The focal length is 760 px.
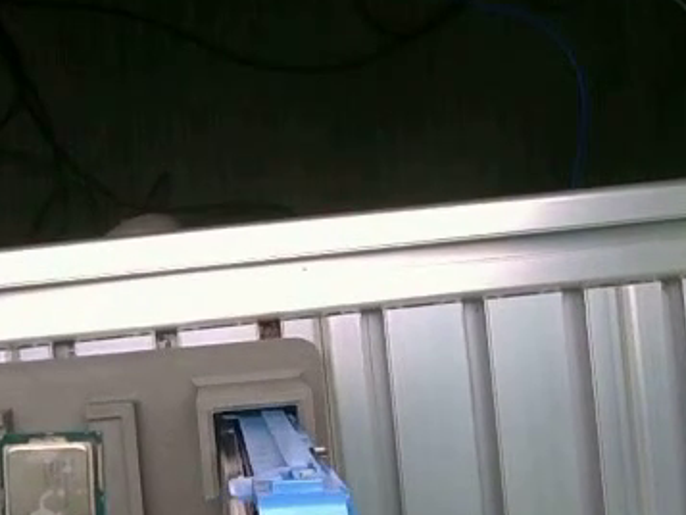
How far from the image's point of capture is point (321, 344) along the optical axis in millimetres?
293

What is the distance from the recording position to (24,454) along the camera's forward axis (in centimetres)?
25.5

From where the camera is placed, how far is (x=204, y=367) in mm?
278

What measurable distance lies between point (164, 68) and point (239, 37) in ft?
0.38

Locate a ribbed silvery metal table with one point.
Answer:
[585, 396]

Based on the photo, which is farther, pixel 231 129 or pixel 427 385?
pixel 231 129

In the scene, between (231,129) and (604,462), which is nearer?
(604,462)

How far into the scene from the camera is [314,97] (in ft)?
3.66

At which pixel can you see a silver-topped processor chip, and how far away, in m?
(49, 483), 0.256 m

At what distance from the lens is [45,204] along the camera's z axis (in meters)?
1.05

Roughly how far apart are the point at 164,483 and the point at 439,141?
932 mm

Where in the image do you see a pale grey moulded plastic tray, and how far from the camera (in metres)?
(171, 396), 0.276 metres

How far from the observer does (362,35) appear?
1130 mm

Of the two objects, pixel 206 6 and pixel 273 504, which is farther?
pixel 206 6

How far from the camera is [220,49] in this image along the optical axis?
43.11 inches

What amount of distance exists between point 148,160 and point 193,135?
73mm

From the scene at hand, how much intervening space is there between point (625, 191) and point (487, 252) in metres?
0.06

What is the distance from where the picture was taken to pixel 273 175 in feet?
3.62

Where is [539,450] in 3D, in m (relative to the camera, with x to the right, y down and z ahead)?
(0.075, 0.075, 0.305)

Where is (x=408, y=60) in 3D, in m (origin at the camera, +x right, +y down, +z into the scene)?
(0.091, -0.286, 1.141)
